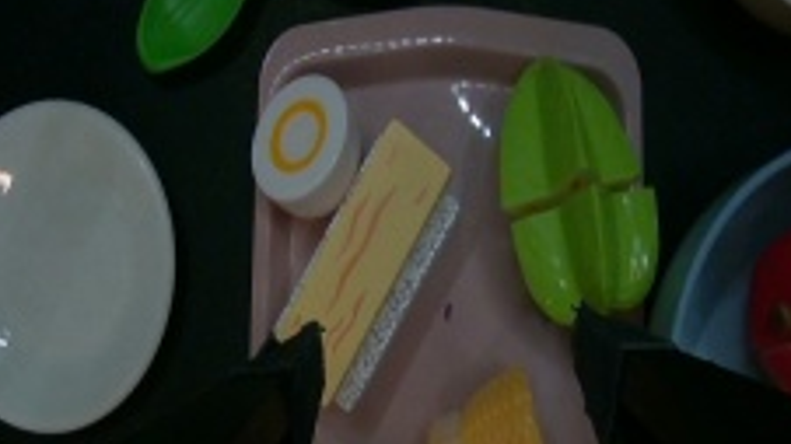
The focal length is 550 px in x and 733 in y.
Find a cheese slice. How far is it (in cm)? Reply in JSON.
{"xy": [362, 253], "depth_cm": 20.1}
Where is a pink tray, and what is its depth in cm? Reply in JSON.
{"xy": [449, 71], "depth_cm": 23.2}
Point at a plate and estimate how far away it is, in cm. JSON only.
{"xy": [71, 239], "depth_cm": 23.4}
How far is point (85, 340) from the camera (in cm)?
23.1
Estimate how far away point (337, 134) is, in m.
0.204
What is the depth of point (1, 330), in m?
0.232
